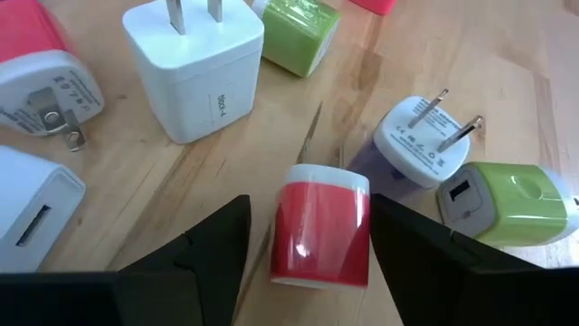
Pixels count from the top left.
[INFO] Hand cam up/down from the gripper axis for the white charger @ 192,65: up
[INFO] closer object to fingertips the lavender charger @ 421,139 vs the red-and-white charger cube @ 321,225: the red-and-white charger cube
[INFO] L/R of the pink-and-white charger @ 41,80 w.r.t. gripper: left
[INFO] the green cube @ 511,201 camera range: 10.2 cm
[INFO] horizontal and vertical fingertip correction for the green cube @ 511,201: 6.7 cm right and 0.6 cm up
